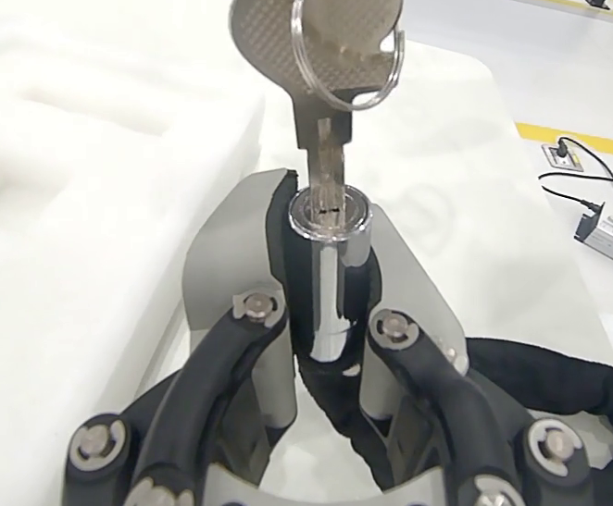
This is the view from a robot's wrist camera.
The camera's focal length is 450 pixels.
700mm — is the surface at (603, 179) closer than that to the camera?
No.
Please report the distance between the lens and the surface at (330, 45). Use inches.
3.1in.
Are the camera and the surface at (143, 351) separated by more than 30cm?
No.
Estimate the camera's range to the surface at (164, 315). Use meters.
0.224m.
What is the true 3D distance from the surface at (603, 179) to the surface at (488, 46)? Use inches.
37.8in.
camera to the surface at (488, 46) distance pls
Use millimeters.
2020mm.
